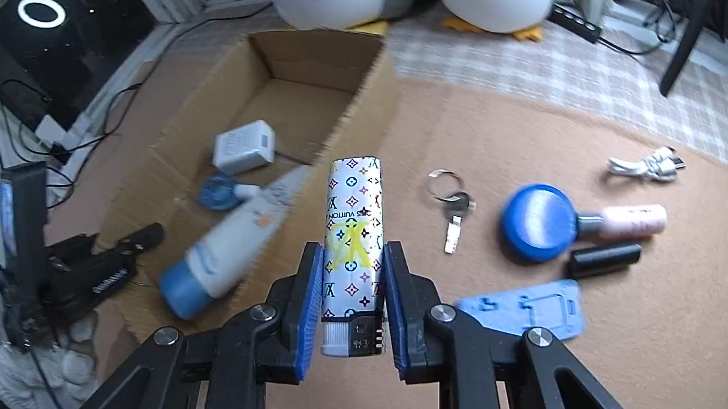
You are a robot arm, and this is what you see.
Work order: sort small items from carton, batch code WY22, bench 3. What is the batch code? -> The batch code is WY22.
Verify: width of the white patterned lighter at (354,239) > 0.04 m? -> No
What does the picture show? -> A gripper holds a patterned lighter above a brown surface, with an open cardboard box, a key, a coiled cable and other small items around it.
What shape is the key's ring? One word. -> Round
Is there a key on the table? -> Yes, a key on a ring is lying on the table.
